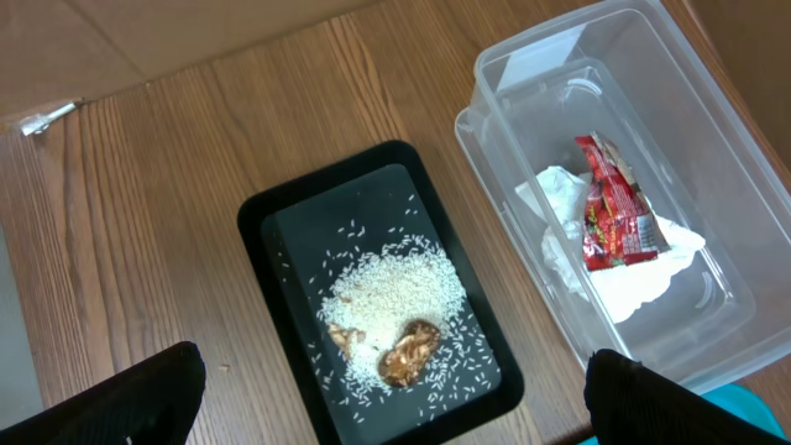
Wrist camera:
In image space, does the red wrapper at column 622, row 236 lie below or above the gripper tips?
Above

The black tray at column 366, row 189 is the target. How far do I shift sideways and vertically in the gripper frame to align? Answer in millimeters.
Left 33 millimeters, down 81 millimeters

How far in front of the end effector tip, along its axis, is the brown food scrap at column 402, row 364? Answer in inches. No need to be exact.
8 inches

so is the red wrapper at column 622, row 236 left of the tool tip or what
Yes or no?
No

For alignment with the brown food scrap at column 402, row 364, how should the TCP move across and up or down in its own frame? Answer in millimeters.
Right 5 millimeters, down 214 millimeters

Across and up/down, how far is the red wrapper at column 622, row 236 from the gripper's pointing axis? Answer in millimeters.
Right 203 millimeters, down 96 millimeters

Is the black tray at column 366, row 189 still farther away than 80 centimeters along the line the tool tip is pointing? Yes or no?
No

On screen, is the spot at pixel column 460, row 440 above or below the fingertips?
Below

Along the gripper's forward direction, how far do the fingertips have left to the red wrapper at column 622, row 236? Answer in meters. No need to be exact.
0.25 meters

